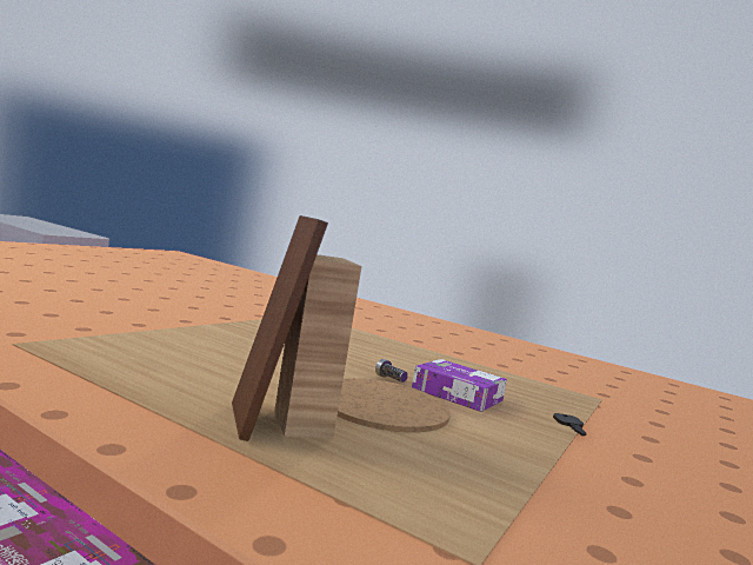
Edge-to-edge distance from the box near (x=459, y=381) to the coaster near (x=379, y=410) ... 1 centimeter
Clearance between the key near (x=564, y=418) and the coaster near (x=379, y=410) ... 10 centimeters
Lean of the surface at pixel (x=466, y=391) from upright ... 0°
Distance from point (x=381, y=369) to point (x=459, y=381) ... 7 centimeters
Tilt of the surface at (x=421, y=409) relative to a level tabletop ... 0°
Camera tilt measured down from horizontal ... 6°
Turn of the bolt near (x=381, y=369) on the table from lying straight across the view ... 47°
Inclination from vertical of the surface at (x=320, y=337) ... 0°
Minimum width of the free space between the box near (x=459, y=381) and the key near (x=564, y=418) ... 4 centimeters
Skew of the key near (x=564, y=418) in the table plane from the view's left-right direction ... 89°
